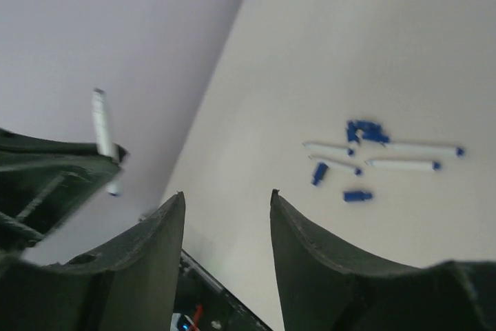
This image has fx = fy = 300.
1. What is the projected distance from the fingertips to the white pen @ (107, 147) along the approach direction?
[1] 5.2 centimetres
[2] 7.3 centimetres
1
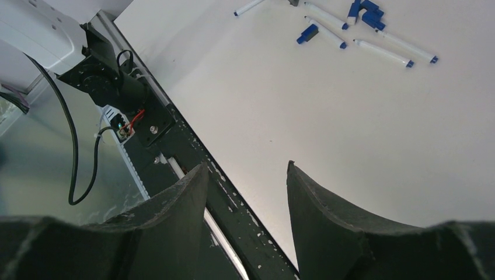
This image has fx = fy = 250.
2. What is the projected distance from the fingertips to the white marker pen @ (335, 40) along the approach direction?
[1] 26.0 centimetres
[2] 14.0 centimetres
1
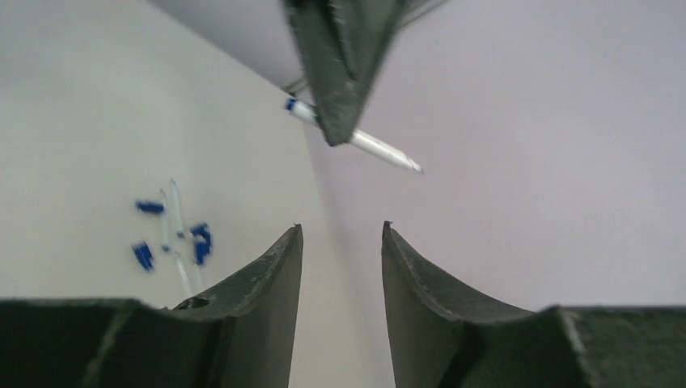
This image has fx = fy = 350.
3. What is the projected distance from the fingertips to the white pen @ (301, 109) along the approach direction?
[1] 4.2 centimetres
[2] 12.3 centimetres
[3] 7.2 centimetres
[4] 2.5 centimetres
3
